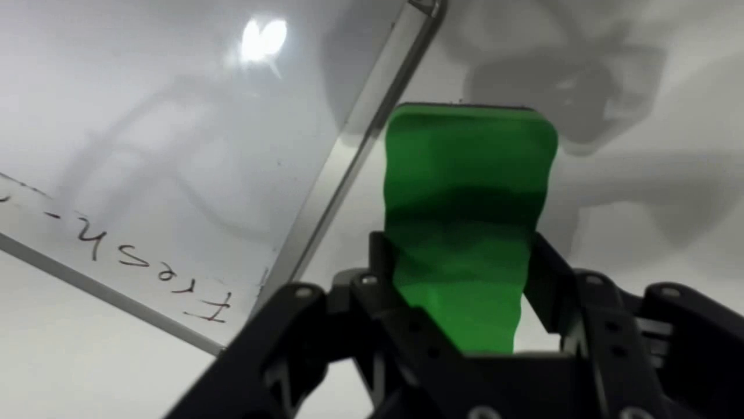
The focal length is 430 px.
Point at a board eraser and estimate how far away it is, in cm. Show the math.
Location: (471, 157)
Endpoints: (384, 225), (534, 232)
Size in pixels = √((534 − 384)² + (232 − 225)²) = 150 px
True size ≈ 5.2 cm
Distance = focal length × true size / size in pixels = 430 × 5.2 / 150 = 14.9 cm
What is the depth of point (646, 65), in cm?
17.8
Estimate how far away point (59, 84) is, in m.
0.227
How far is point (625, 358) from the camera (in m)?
0.086
